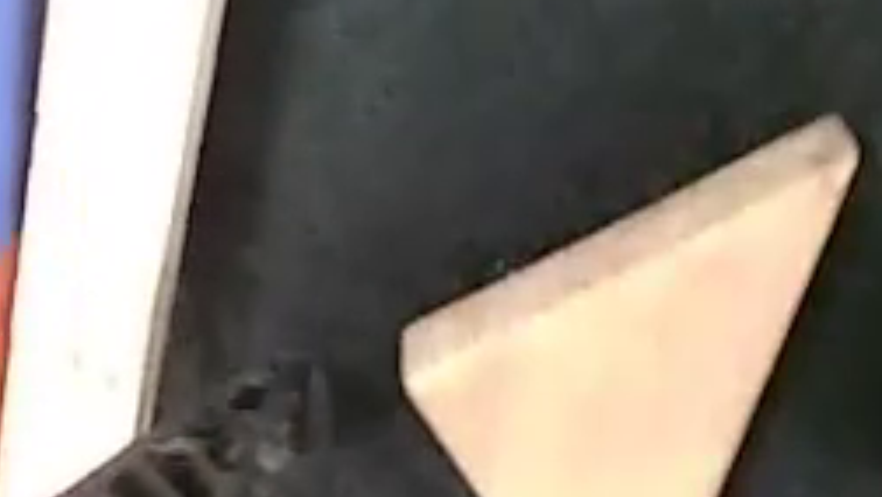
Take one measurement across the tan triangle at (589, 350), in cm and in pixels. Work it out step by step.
Physical span ≈ 2.2 cm
Opposite edges: (467, 298), (750, 420)
Span in pixels = √((750 − 467)² + (420 − 298)²) = 308 px
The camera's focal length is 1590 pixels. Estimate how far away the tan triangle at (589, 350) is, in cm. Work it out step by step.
Distance = focal length × physical span / span in pixels = 1590 × 2.2 / 308 = 11.4 cm
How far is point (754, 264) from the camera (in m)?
0.110
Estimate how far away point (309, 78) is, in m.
0.108
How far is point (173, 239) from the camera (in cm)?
10.9
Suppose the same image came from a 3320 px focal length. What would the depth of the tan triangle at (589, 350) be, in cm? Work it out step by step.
Distance = focal length × physical span / span in pixels = 3320 × 2.2 / 308 = 23.7 cm
